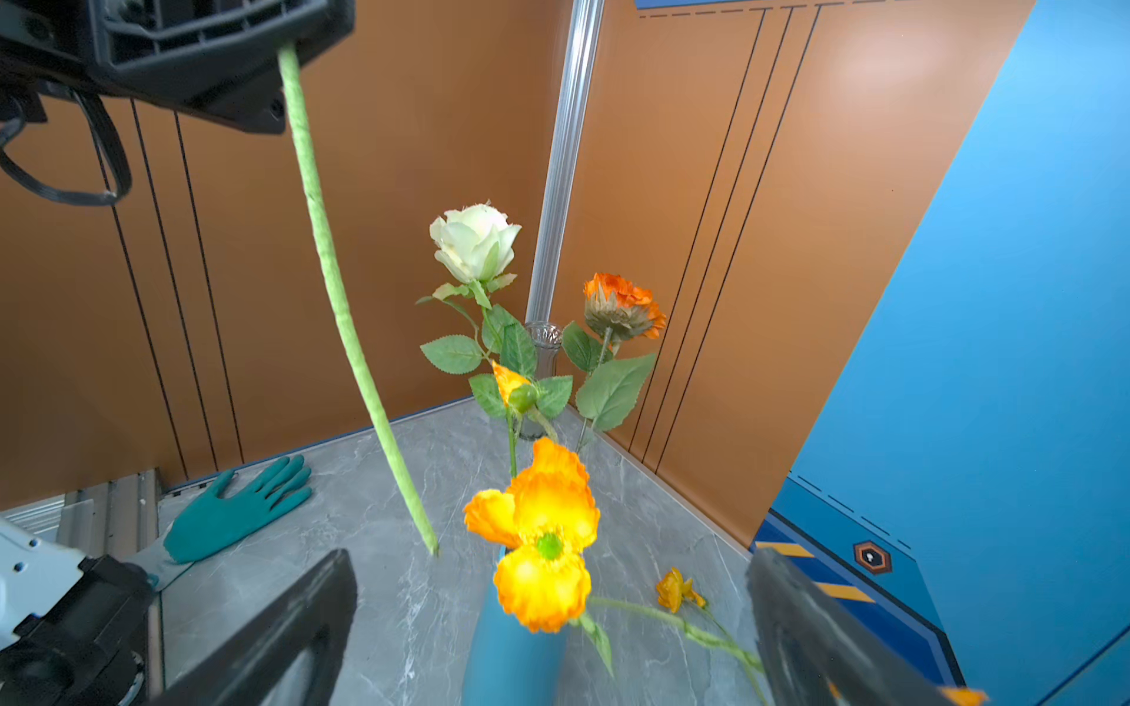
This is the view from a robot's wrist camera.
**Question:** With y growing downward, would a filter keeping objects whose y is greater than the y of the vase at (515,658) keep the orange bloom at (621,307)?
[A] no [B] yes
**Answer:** [A] no

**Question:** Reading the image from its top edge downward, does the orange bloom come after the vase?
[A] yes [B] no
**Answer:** [B] no

